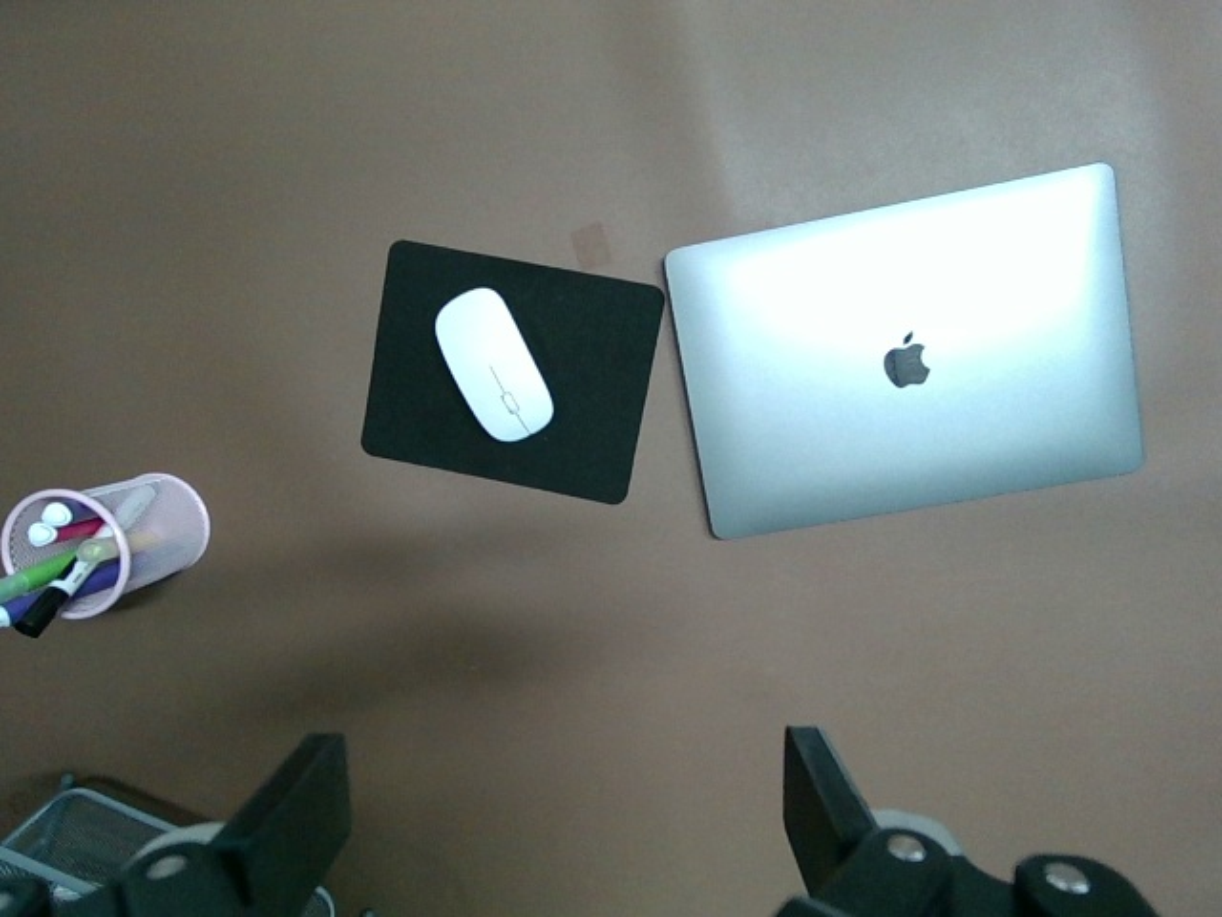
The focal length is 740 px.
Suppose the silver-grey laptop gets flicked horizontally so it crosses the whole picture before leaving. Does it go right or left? Left.
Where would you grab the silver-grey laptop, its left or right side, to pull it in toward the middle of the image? Left.
